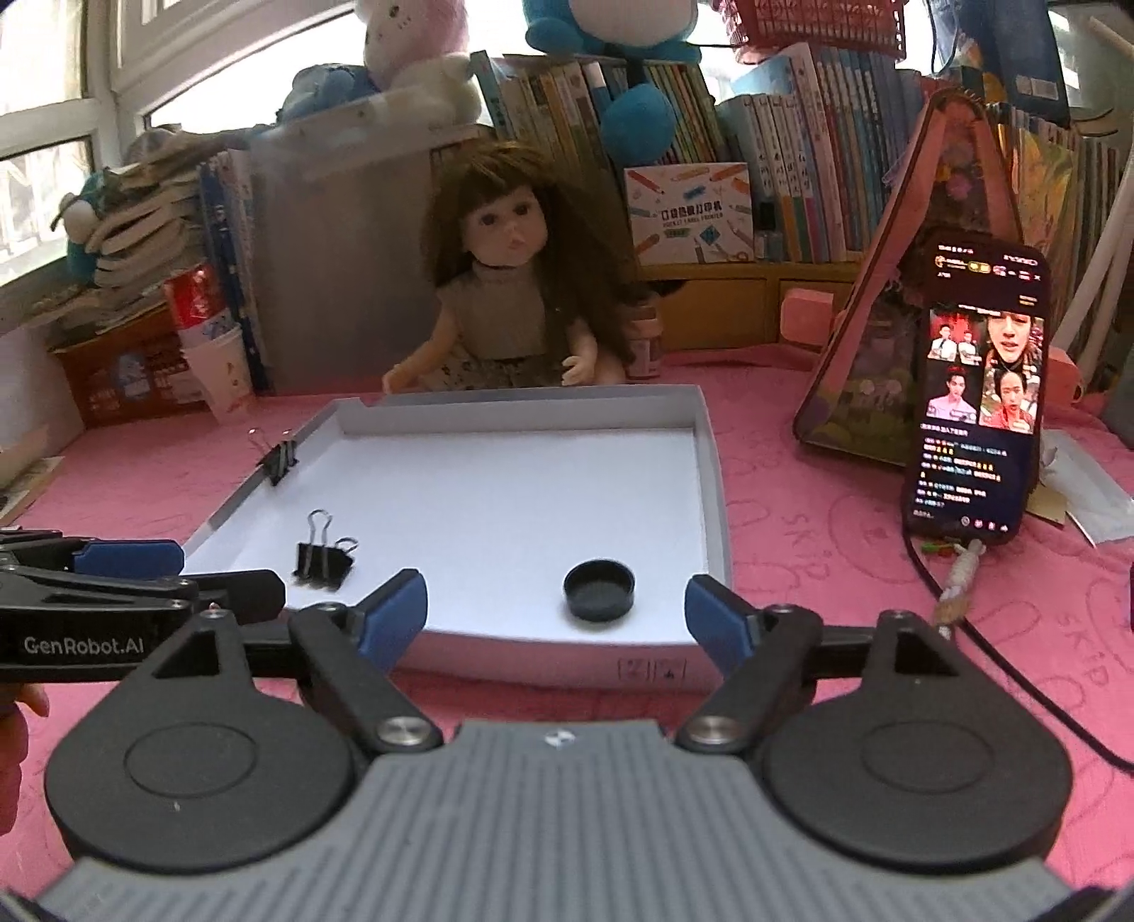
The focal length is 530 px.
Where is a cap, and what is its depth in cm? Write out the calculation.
Location: (599, 591)
Endpoints: (563, 591), (633, 591)
Span in pixels = 633 - 563 = 70 px
Real span: about 3.4 cm
Distance = focal length * real span / span in pixels = 530 * 3.4 / 70 = 25.7 cm
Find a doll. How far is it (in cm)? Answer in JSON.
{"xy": [497, 284], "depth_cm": 42.0}
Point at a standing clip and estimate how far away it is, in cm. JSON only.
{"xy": [324, 561], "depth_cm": 27.4}
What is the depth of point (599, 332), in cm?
42.9
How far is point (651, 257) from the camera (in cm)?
47.2
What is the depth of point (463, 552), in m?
0.292
